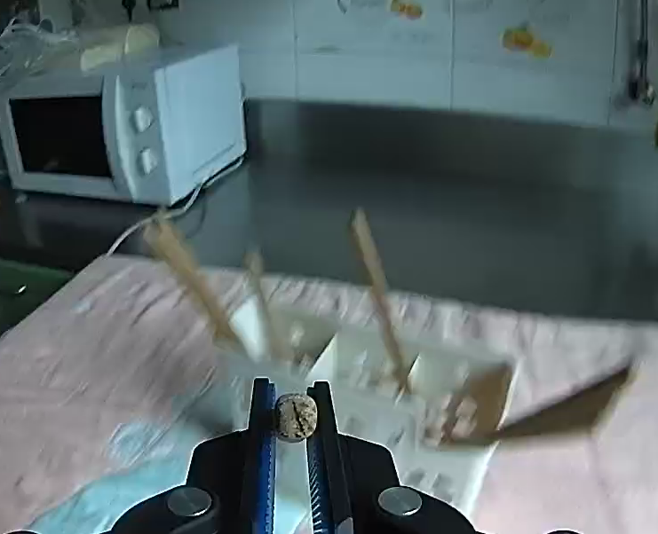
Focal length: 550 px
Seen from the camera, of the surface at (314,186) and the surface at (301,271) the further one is the surface at (314,186).
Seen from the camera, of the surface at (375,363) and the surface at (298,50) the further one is the surface at (298,50).
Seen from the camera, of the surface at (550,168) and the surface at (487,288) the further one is the surface at (550,168).
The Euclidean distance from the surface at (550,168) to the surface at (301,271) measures 61.0 cm.
